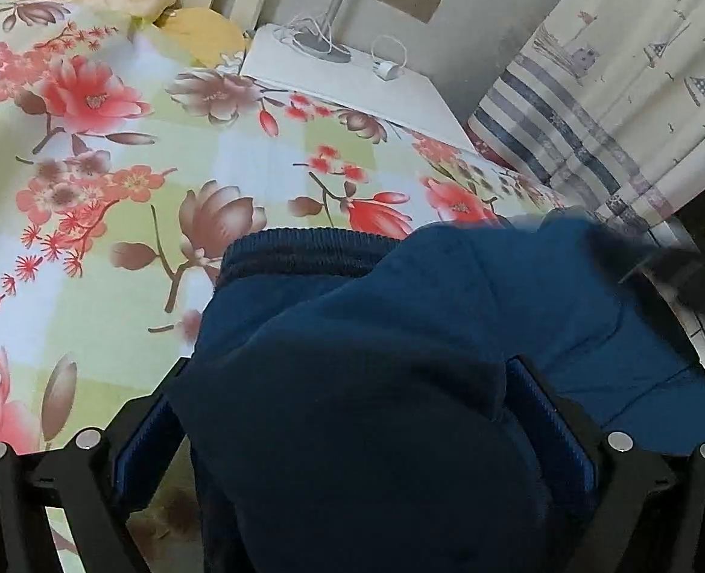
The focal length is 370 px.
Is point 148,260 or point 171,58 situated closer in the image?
point 148,260

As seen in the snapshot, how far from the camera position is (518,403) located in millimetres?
98

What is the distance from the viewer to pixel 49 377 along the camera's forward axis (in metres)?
0.102

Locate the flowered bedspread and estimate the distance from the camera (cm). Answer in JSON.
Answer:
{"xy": [60, 152], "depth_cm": 14.9}

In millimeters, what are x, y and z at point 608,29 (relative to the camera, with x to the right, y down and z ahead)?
(594, -570, 543)

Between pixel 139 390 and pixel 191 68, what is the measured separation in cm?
25.9

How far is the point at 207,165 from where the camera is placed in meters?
0.195

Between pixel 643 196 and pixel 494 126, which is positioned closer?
pixel 643 196

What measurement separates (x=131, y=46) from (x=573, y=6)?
899 mm

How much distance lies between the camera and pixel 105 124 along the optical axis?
0.579 feet

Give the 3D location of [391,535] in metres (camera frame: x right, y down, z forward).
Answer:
(0.008, 0.050, 0.062)

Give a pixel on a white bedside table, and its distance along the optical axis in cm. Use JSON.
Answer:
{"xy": [350, 80], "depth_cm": 70.7}

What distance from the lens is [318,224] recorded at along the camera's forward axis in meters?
0.206

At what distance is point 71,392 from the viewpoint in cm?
10.4

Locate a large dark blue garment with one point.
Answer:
(404,357)

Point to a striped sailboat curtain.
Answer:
[645,62]

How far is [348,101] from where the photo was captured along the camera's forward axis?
2.123ft

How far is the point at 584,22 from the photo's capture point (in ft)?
1.836

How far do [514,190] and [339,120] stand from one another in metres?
0.201

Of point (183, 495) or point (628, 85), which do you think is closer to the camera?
point (183, 495)

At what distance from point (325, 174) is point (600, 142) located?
2.240 feet
